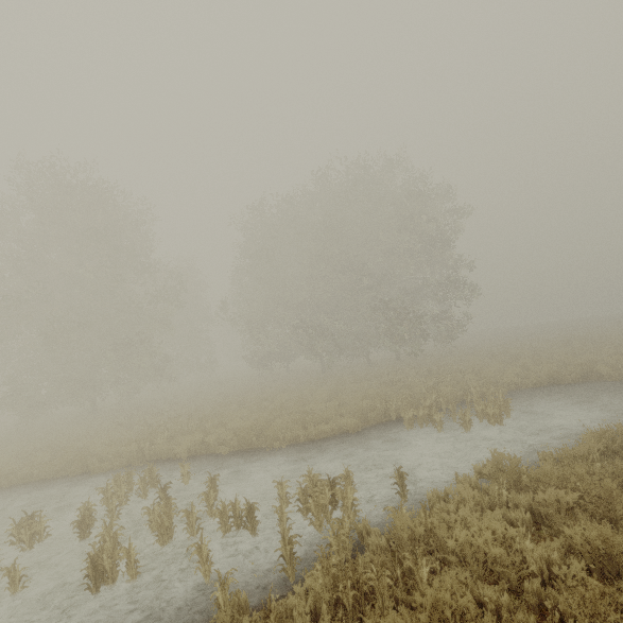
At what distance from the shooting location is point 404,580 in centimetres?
490

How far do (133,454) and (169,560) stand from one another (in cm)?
769

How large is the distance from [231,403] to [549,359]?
62.2 ft

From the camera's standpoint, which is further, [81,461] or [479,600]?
[81,461]

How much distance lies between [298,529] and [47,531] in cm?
699

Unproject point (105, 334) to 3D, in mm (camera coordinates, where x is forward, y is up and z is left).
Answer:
(24462, -1709, 15037)

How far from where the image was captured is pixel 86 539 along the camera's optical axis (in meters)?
7.61

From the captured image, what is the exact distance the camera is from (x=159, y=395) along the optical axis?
32828mm

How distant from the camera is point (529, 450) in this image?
29.0 feet

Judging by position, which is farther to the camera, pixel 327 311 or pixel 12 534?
pixel 327 311

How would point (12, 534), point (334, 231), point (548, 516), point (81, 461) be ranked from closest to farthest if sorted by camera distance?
point (548, 516)
point (12, 534)
point (81, 461)
point (334, 231)

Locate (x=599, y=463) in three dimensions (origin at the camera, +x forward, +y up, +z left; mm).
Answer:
(6604, -2939, -5557)

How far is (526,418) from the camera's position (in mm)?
11339

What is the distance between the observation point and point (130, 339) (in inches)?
915

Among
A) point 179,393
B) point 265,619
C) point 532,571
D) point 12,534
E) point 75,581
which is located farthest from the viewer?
point 179,393

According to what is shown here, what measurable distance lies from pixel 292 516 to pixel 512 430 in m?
7.34

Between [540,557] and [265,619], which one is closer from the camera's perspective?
[265,619]

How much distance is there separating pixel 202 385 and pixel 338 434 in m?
24.3

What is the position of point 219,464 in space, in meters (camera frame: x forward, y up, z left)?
(11.41, -5.22, 3.16)

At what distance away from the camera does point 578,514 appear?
5.32 meters

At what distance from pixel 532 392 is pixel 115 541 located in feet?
50.5

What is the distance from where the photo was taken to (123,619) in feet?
16.7

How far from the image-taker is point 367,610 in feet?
13.2
